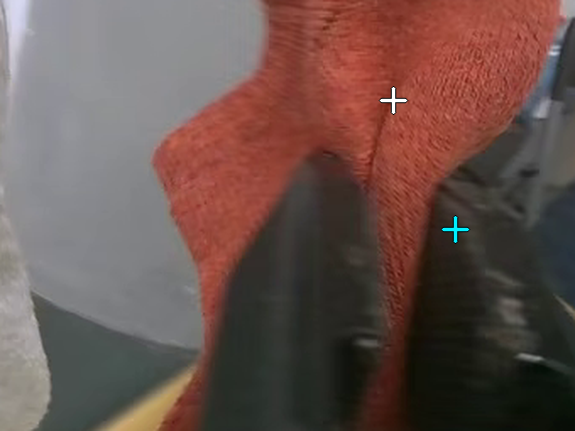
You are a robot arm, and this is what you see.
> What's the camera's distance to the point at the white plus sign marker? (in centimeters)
8.7
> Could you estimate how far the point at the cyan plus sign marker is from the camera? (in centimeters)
7.2
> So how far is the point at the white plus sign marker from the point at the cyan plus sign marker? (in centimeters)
2.3
